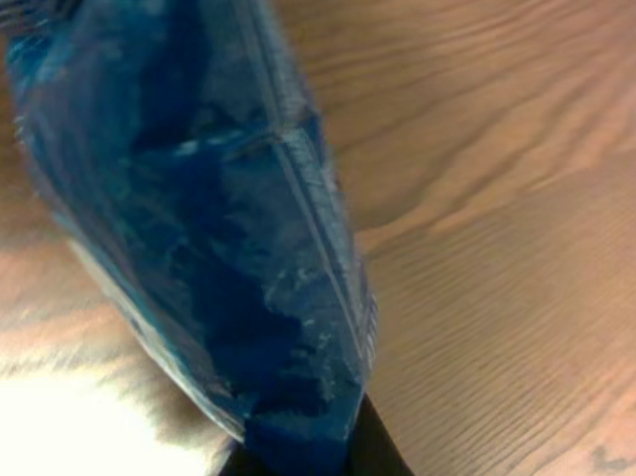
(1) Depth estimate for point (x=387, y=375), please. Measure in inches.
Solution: 9.0 in.
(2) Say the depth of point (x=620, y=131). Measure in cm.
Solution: 30.7 cm.
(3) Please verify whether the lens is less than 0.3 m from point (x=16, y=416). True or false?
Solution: True.
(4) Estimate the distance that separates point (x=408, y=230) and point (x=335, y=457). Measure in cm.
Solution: 16.7 cm.
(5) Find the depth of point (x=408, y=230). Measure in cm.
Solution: 22.9 cm.
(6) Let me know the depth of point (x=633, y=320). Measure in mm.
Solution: 326 mm.
